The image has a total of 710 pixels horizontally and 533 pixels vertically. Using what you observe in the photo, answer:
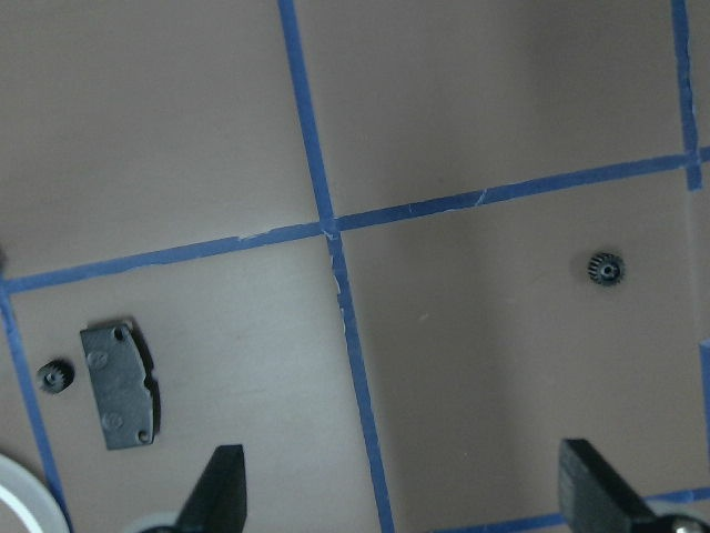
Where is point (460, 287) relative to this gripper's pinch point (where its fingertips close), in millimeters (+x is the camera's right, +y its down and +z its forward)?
(59, -45, 195)

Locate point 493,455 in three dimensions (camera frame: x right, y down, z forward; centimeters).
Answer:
(9.8, 13.6, 37.4)

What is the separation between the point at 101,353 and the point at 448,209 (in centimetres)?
26.1

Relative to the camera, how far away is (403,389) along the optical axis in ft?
1.21

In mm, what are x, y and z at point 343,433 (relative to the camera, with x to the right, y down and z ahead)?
(-11, 120, 375)

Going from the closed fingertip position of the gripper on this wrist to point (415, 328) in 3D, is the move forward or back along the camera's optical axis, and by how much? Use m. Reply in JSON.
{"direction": "forward", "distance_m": 0.201}

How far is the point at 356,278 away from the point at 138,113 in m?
0.18

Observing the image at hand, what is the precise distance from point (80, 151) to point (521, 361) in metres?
0.34

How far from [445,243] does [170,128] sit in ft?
0.66

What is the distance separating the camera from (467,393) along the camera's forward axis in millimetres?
367

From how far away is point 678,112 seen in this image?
1.089 feet

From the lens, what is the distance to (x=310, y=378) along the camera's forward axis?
14.53 inches

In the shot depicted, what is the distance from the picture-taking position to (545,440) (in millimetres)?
371

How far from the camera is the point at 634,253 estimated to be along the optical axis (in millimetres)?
348

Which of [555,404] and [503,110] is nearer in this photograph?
[503,110]

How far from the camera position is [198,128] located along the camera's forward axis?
0.34 meters

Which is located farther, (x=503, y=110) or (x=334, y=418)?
(x=334, y=418)

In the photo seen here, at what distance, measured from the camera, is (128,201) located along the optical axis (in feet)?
1.16

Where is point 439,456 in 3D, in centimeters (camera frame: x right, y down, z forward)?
(6.0, 13.8, 37.6)

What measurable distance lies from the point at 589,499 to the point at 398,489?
0.28m

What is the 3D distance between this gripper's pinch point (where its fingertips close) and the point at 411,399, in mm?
214

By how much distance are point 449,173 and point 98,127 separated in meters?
0.24

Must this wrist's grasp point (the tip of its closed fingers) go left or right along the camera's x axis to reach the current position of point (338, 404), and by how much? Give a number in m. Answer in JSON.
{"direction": "left", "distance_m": 0.026}

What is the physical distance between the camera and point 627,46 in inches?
12.86

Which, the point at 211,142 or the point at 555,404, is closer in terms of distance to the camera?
the point at 211,142
